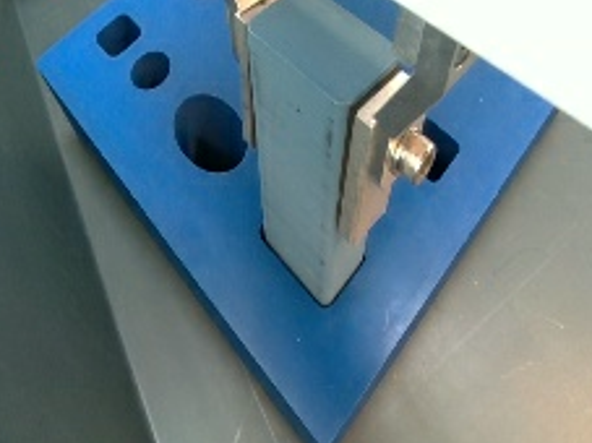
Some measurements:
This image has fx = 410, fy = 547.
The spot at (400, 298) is 4.8cm above the table.
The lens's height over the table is 21.0cm.
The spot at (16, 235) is 4.9cm above the table.
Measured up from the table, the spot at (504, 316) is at 0.0cm.
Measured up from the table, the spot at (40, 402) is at 5.6cm.
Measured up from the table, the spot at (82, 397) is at 3.5cm.
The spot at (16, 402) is 6.6cm above the table.
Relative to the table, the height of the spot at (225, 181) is 5.1cm.
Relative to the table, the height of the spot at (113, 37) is 4.5cm.
